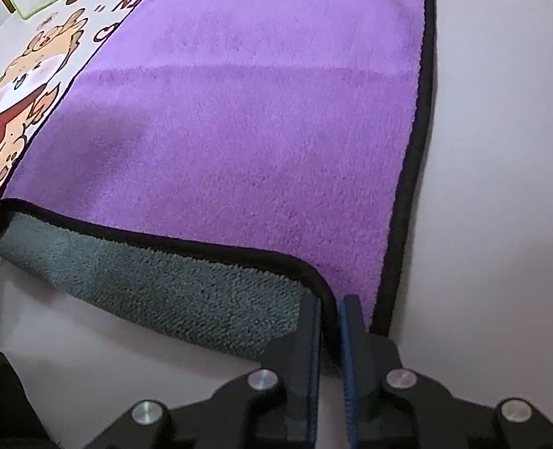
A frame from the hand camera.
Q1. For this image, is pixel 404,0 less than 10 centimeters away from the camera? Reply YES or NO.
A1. NO.

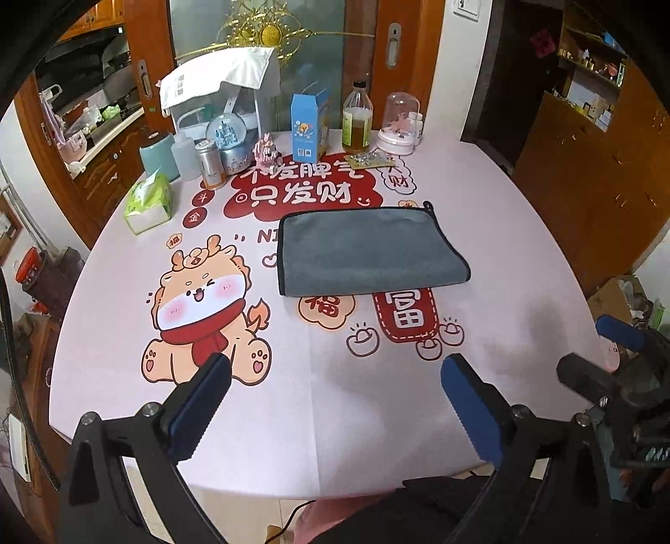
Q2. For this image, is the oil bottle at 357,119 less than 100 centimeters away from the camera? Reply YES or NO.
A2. YES.

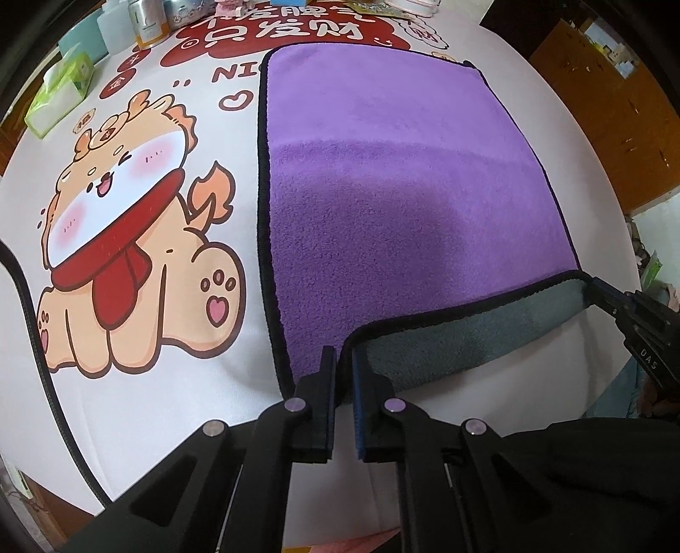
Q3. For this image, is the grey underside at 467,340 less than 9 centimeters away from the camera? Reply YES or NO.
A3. NO.

